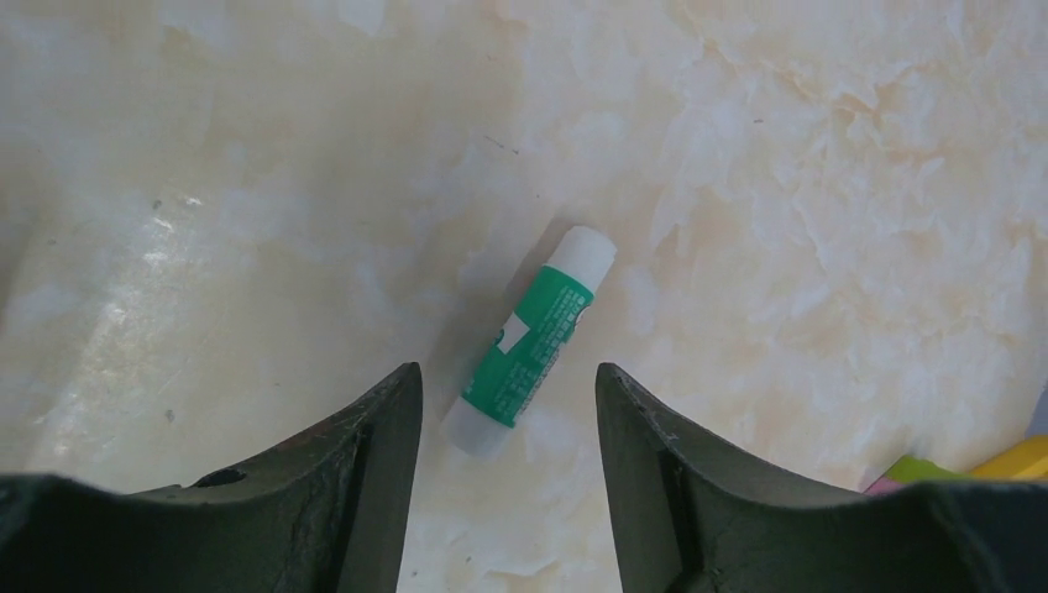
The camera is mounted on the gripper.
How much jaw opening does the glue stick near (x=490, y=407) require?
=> 0.7 inches
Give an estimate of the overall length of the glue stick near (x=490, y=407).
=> 3.1 inches
